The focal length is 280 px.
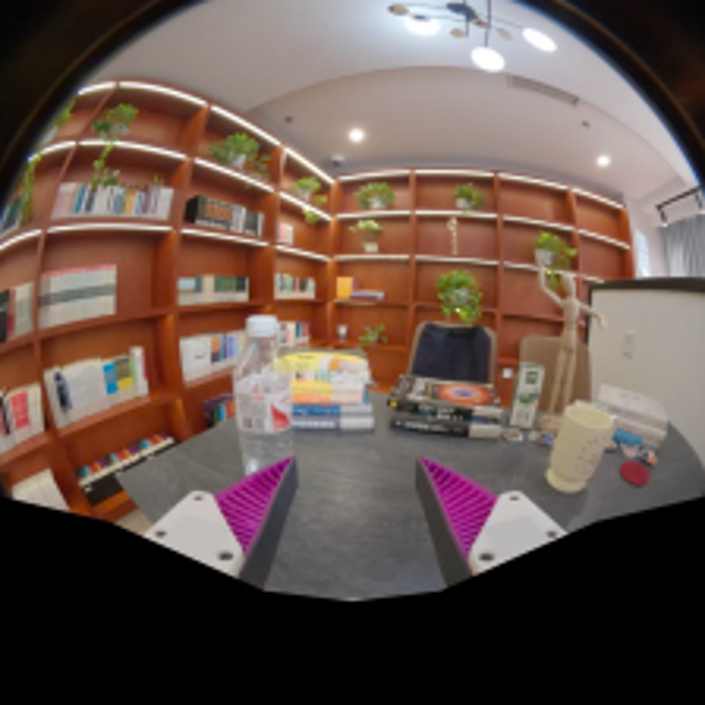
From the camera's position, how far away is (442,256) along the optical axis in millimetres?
2222

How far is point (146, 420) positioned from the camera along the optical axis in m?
1.258

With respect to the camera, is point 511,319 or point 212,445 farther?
point 511,319

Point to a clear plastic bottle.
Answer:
(262, 407)

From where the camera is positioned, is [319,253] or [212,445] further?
[319,253]

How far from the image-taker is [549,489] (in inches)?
11.00

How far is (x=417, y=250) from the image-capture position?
236.0cm

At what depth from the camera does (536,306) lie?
207.0 centimetres

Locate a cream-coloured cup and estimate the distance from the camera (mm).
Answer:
(577,445), 255 mm

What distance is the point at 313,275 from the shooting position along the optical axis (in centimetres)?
275.6

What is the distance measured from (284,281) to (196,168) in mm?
1245

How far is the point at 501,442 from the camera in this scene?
0.434m

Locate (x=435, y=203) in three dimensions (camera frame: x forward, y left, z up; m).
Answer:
(2.255, -0.780, 1.406)

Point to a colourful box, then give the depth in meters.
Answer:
(325, 388), 0.542 meters

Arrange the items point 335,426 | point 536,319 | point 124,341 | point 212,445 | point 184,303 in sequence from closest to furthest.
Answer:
point 212,445 < point 335,426 < point 124,341 < point 184,303 < point 536,319

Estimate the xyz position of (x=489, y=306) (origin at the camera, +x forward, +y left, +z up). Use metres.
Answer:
(2.248, -1.223, 0.402)

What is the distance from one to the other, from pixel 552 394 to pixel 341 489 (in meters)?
0.458

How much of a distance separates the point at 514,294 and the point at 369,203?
159.5 centimetres

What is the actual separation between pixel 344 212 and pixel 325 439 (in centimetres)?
255.9

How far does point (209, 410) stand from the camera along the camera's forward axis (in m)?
1.669

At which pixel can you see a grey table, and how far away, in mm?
(354, 467), 383 mm
